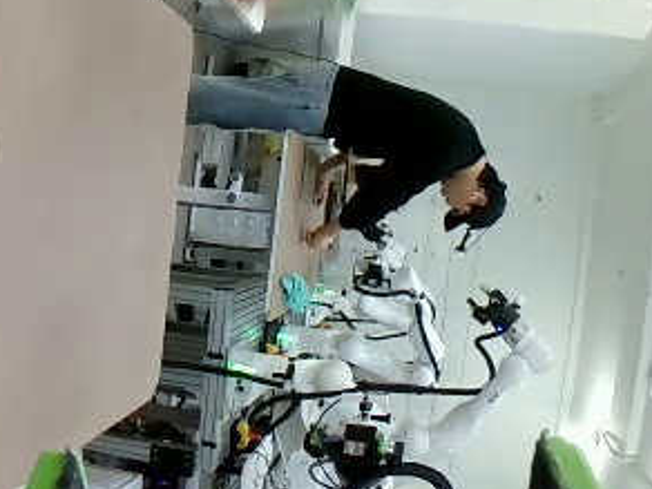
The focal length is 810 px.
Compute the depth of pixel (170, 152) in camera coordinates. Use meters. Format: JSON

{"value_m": 1.166}

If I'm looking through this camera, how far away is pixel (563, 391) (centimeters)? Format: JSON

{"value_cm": 447.2}

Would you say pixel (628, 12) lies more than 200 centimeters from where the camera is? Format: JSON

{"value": true}

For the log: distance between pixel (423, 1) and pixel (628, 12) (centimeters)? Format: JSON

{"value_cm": 102.4}

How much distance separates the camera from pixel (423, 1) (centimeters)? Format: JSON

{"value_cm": 375.5}

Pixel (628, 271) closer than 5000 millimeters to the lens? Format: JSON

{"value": true}

